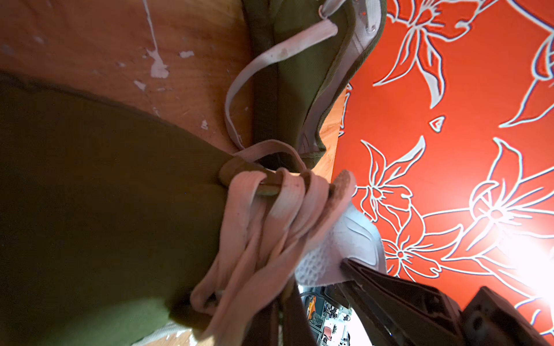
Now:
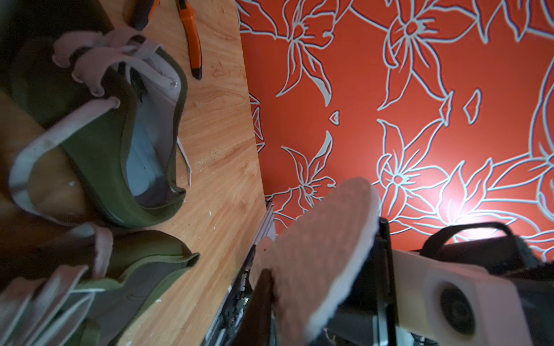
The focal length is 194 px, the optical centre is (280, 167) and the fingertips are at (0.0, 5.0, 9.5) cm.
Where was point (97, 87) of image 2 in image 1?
[332, 8]
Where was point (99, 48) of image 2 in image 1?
out of view
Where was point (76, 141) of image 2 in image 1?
[291, 62]
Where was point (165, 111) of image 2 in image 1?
[347, 60]
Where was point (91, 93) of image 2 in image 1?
[320, 14]
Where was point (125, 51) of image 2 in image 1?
out of view
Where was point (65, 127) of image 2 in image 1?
[303, 40]
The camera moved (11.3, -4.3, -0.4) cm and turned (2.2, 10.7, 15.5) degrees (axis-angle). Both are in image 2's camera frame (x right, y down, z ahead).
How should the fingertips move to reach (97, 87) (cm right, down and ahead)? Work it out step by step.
In image 1: (332, 8)
Lens distortion: small
Without the rotation = (332, 8) rotated by (-2.2, -10.7, -15.5) degrees = (253, 19)
Disparity in x = 253 - 97 = 156 px
Pixels from centre = 253 - 280 = -27 px
Depth = (focal length * move right - pixels from centre * move ahead) / disparity = (194 * 11.3 - (-27) * (-0.4)) / 156 = (2192.2 - 10.8) / 156 = 2181.4 / 156 = 14.0 cm
Right of the camera: about -13.2 cm
Down from the camera: about -5.4 cm
From the fingertips = (right, down, depth) - fingertips = (-13.2, -5.4, 14.0) - (0.0, 5.0, 9.5) = (-13.2, -10.4, 4.5) cm
Is that point where the fingertips would close? no
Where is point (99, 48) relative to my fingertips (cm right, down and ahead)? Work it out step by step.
In image 1: out of view, so can't triangulate
Depth: about 13.4 cm
Right of the camera: about -12.5 cm
Down from the camera: about -7.7 cm
From the fingertips = (right, down, depth) - fingertips = (-12.5, -7.7, 13.4) - (0.0, 5.0, 9.5) = (-12.5, -12.7, 3.9) cm
Is that point where the fingertips would close? no
